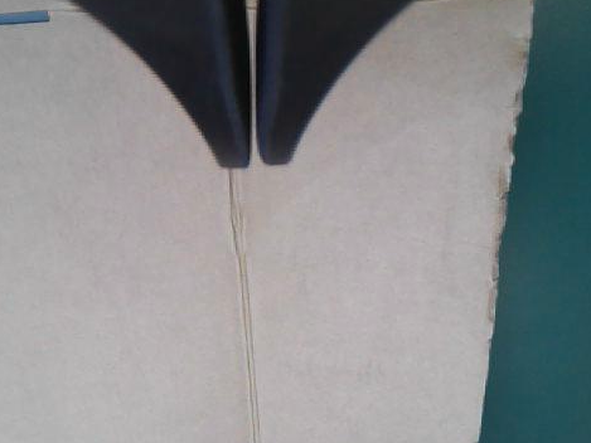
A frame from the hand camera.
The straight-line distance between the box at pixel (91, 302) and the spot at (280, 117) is 173 millimetres.
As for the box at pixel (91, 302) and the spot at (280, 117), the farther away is the box at pixel (91, 302).
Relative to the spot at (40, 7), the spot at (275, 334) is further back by 47 millimetres.
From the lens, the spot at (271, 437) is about 275 millimetres away.
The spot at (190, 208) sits 236 millimetres from the camera.
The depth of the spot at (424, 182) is 245 millimetres.
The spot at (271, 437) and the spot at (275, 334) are 54 millimetres apart.
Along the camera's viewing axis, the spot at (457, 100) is 235 millimetres out.
